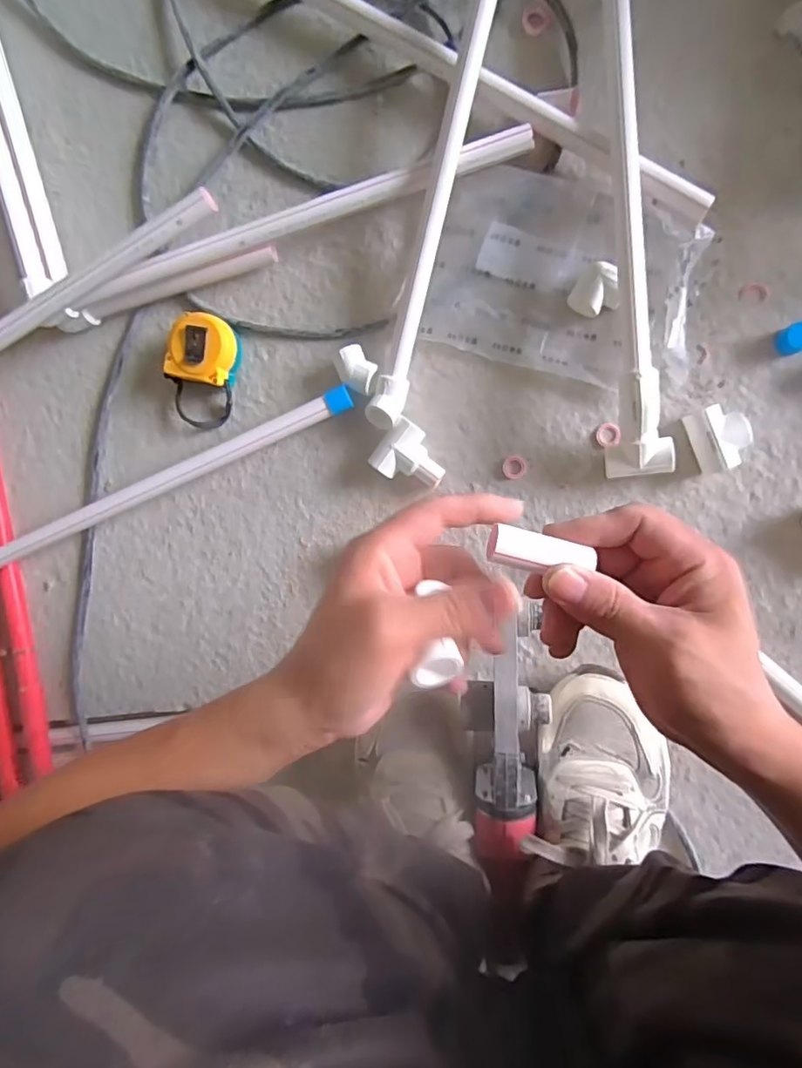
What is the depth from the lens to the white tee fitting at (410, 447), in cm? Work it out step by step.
Opposite edges: (382, 438), (441, 480)
Physical span across the view ≈ 6.7 cm
Span in pixels = √((441 − 382)² + (480 − 438)²) = 72 px
Focal length ≈ 550 px
Distance = focal length × physical span / span in pixels = 550 × 6.7 / 72 = 51.2 cm
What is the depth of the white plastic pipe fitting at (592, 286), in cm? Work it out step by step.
Opposite edges: (593, 262), (593, 318)
Physical span across the view ≈ 4.8 cm
Span in pixels = 318 − 262 = 56 px
Distance = focal length × physical span / span in pixels = 550 × 4.8 / 56 = 47.1 cm
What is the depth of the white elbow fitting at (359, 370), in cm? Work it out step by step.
Opposite edges: (357, 344), (357, 394)
Physical span across the view ≈ 4.7 cm
Span in pixels = 394 − 344 = 50 px
Distance = focal length × physical span / span in pixels = 550 × 4.7 / 50 = 51.7 cm
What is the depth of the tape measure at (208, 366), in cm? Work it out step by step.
Opposite edges: (209, 313), (190, 426)
Physical span across the view ≈ 11.1 cm
Span in pixels = √((209 − 190)² + (426 − 313)²) = 115 px
Distance = focal length × physical span / span in pixels = 550 × 11.1 / 115 = 53.1 cm
